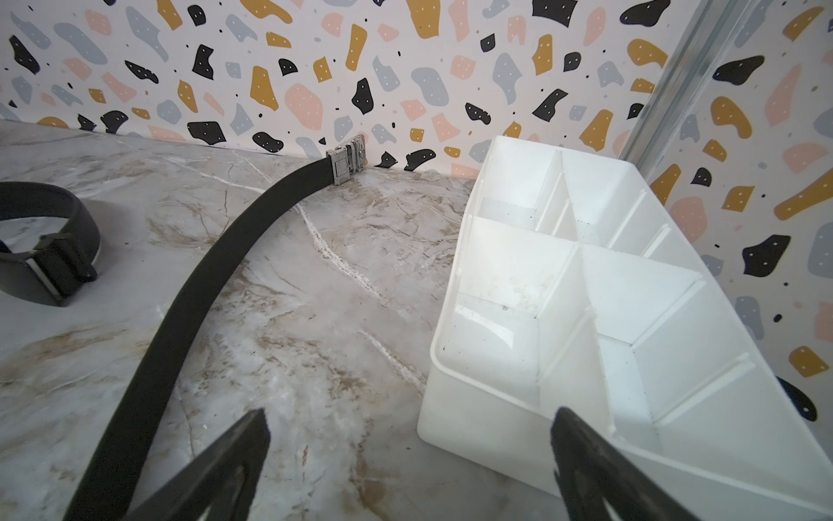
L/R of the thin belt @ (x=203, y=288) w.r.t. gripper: Left
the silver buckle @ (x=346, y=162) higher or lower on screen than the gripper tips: Higher
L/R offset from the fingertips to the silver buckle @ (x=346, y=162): Left by 88 millimeters
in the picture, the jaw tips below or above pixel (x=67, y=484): Above
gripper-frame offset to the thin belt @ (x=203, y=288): Left by 159 millimeters, down by 30 millimeters, forward by 125 millimeters
